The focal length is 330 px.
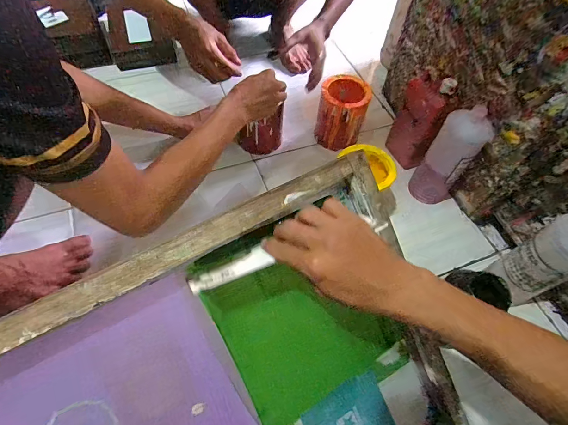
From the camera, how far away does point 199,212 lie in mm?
714

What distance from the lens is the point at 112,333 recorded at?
1.199 ft

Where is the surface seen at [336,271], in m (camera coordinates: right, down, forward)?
(0.047, 0.054, 0.303)

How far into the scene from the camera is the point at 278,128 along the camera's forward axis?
29.53 inches

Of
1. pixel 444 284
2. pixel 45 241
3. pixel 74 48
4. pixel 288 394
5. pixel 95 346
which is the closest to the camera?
pixel 444 284

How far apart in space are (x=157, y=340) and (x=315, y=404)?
22.7 centimetres

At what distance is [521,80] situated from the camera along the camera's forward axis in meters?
0.525

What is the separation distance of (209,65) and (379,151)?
36.2 centimetres

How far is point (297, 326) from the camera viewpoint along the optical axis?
0.444 meters

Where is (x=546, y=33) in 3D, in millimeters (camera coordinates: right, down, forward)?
(372, -254, 474)

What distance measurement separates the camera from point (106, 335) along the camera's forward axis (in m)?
0.363

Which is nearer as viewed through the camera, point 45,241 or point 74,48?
point 45,241

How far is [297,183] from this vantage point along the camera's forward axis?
39.2 centimetres

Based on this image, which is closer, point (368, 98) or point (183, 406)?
point (183, 406)

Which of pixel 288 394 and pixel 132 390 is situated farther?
pixel 288 394

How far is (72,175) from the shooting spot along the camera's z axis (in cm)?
36.3

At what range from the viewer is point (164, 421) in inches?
15.05

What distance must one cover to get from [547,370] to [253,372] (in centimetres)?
29.9

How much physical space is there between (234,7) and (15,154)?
29.14 inches

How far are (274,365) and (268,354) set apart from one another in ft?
0.057

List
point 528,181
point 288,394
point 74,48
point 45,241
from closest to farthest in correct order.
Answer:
point 288,394 → point 528,181 → point 45,241 → point 74,48

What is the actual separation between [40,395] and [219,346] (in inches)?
7.01

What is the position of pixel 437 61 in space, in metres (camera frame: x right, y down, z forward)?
(0.312, -0.307, 0.678)
